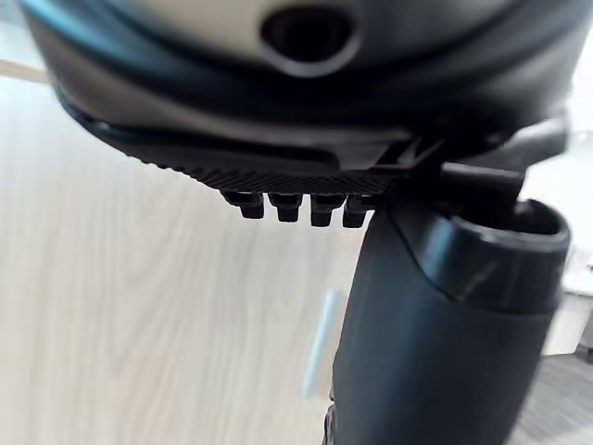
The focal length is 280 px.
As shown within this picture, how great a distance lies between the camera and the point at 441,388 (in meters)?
0.05

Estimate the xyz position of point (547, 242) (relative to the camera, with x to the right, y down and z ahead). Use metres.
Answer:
(0.039, 0.001, 0.045)

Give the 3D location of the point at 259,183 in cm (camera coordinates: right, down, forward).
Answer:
(-1.4, -1.6, 8.2)

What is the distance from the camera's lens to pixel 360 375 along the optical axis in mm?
69

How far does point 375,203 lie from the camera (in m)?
0.10

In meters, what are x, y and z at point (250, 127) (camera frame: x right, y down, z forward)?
(-0.011, -0.021, 0.053)

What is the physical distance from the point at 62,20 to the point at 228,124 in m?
0.03

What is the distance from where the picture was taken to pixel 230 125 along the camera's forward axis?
5.2 cm

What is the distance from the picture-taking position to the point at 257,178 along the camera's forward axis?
0.08 meters

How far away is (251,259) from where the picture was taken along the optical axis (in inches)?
13.26

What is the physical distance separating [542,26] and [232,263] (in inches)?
12.80

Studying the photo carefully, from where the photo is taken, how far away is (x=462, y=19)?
3.7 centimetres

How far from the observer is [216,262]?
12.78 inches

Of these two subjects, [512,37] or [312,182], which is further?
[312,182]

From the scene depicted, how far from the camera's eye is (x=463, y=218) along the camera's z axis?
54mm

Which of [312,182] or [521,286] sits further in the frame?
[312,182]

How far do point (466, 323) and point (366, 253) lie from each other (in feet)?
0.11

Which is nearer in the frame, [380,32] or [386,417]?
[380,32]

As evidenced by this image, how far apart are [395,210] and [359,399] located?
48mm

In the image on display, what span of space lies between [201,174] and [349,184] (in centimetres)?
4.2
